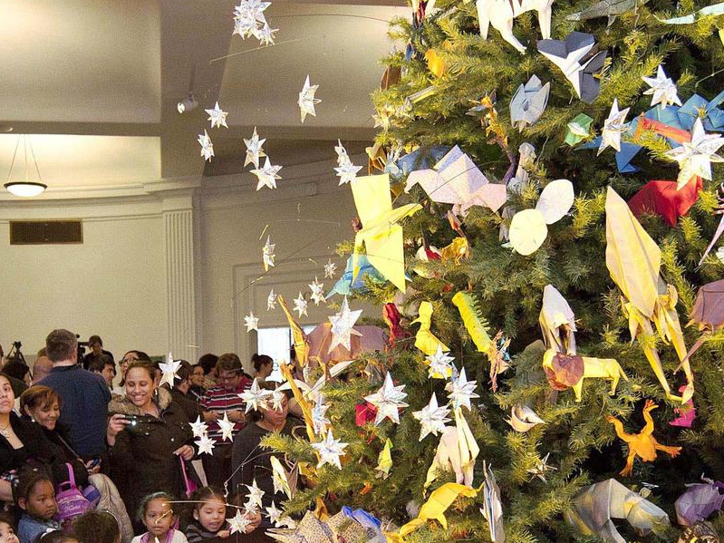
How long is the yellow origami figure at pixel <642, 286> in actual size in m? 0.29 m, roughly.
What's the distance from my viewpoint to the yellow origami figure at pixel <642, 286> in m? The camera is 1.48 m from the yellow origami figure at pixel <642, 286>.
